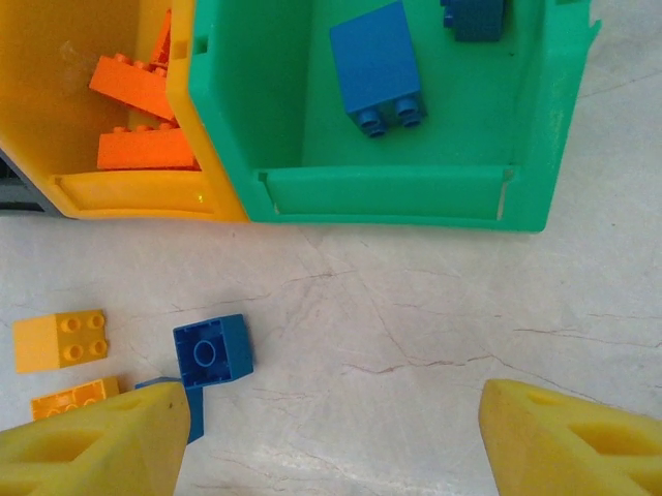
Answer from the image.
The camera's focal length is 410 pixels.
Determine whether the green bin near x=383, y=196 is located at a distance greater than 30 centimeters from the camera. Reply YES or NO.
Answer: NO
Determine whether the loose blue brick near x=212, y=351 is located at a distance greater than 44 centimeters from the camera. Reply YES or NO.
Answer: NO
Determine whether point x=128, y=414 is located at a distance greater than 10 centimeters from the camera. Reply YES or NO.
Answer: NO
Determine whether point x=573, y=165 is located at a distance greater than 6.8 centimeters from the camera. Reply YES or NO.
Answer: YES
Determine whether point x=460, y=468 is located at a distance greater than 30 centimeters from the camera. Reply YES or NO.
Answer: NO
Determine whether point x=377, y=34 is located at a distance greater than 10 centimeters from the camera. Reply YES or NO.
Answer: YES
